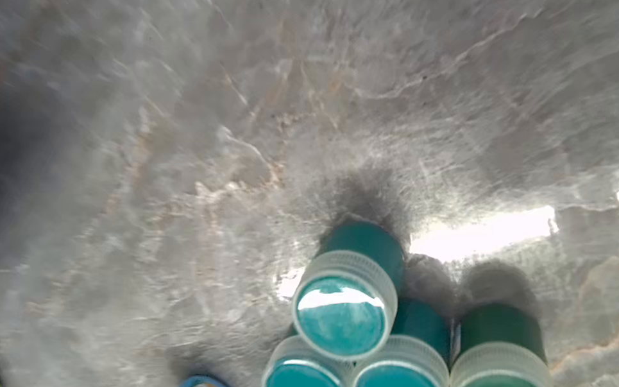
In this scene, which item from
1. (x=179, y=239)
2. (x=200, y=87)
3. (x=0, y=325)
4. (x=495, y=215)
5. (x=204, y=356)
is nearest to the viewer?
(x=495, y=215)

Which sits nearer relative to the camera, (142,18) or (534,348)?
(534,348)

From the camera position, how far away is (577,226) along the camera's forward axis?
0.436 ft

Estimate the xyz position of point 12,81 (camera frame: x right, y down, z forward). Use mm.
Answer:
(-112, -39, 187)

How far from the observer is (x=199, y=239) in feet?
0.611

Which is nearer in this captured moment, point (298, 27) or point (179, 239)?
point (298, 27)

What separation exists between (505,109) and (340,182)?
6.0 centimetres

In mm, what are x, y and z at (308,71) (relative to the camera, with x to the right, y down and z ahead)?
(1, -37, 146)

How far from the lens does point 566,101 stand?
4.81 inches

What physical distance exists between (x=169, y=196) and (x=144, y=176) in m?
0.012

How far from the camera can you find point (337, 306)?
135mm

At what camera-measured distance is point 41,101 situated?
0.610 ft

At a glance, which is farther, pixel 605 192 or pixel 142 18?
pixel 142 18

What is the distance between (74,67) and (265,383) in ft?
0.421

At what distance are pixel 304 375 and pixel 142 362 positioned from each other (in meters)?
0.113

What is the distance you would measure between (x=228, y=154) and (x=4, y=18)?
9.3 centimetres

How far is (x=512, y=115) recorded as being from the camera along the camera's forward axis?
12.9cm

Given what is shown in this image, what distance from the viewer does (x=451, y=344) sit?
15.6 cm

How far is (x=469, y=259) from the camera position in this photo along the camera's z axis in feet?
0.491

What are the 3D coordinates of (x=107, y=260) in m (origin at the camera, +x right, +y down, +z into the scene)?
(-0.088, 0.029, 0.207)

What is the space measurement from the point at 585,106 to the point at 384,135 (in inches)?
2.44

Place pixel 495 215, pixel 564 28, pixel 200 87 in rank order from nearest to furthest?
pixel 564 28
pixel 495 215
pixel 200 87

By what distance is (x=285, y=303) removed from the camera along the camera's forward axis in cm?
18.4
